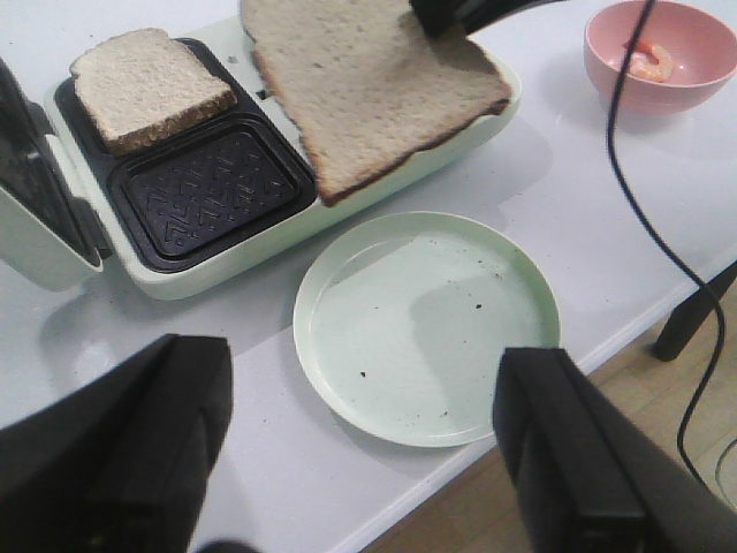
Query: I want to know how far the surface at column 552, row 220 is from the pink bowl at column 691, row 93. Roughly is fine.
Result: 160 mm
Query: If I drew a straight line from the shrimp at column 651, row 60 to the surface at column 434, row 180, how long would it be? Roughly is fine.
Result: 261 mm
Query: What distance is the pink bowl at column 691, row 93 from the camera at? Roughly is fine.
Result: 477 mm
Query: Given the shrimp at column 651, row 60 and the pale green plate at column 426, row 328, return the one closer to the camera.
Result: the pale green plate
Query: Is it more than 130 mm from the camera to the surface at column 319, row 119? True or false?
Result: true
